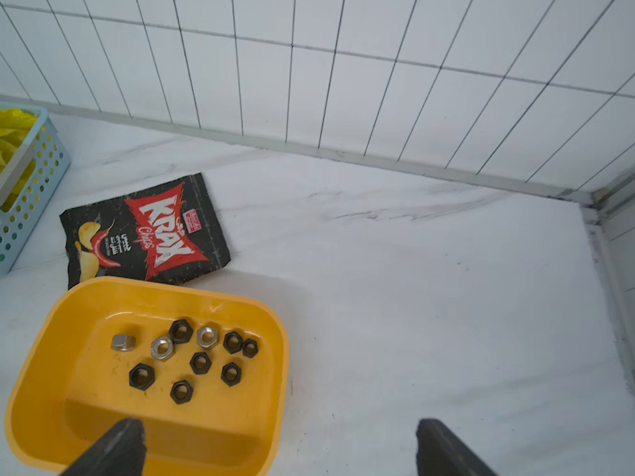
Relative to the gripper, the silver nut at (161,346) is on the left.
The straight-line distance between the gripper tips and the small black hexagonal metal nut at (143,371) is 0.309 m.
Along the gripper's pointing direction, the silver nut at (161,346) lies ahead of the fingertips by 0.221 m.
